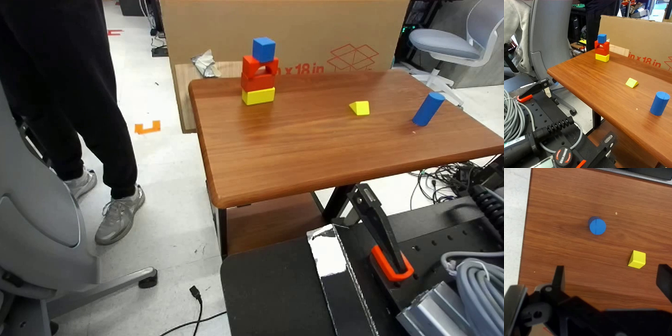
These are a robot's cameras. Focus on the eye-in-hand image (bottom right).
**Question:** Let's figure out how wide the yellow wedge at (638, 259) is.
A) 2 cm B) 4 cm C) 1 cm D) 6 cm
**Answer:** B)

